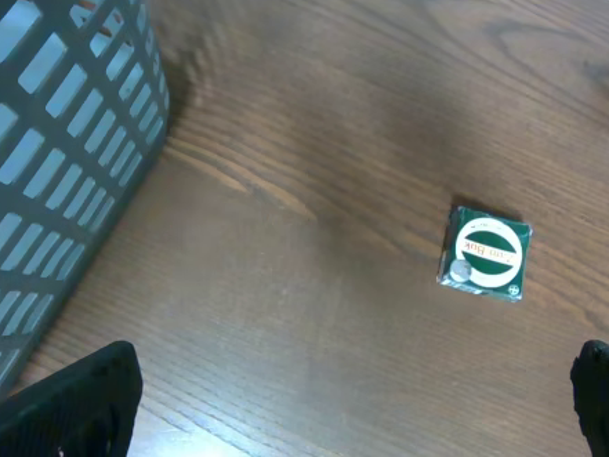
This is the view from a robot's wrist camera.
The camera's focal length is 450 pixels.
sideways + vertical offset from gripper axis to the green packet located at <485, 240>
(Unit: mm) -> Right by 106 mm; down by 108 mm.
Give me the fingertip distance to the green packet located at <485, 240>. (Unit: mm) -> Roughly 285 mm.
